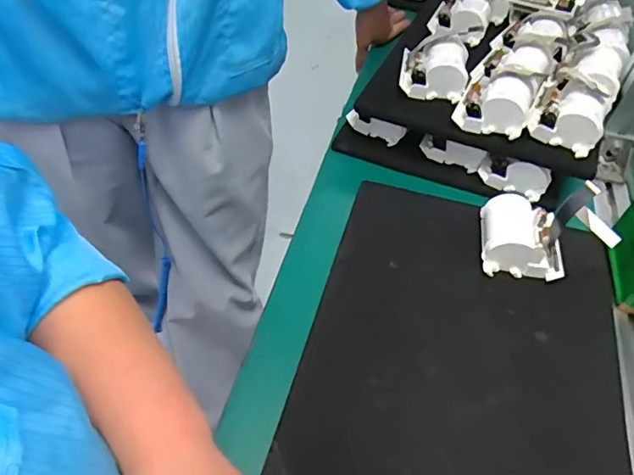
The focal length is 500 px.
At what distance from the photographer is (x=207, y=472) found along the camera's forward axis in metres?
0.255

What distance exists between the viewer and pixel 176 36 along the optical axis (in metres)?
0.484

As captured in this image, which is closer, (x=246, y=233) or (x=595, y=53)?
(x=595, y=53)

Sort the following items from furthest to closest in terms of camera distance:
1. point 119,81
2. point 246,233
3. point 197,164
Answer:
1. point 246,233
2. point 197,164
3. point 119,81

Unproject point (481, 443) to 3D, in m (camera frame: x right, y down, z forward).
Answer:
(0.121, 0.152, 0.371)

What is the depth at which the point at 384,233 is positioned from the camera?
1.634 ft

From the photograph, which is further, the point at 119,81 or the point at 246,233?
the point at 246,233

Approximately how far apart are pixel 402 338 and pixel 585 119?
0.281 metres

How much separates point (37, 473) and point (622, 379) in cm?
40.8

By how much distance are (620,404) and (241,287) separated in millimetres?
548

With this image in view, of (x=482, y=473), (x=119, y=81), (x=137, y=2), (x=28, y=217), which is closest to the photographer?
(x=28, y=217)

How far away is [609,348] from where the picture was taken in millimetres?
416

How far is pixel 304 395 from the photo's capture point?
1.259 feet

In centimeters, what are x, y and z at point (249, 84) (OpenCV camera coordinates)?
(-8.1, -18.5, 60.6)

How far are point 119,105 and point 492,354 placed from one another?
1.492 ft

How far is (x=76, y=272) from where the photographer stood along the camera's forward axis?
324 mm

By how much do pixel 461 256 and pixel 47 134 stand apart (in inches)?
18.77

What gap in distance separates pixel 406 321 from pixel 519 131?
0.745 feet

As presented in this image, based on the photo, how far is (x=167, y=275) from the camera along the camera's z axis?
2.603ft

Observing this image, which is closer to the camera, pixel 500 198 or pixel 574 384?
pixel 574 384

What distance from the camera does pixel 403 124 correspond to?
0.575m

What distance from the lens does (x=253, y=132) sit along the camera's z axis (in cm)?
66.8

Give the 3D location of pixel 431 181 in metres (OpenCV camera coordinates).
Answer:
(0.128, -0.062, 0.562)
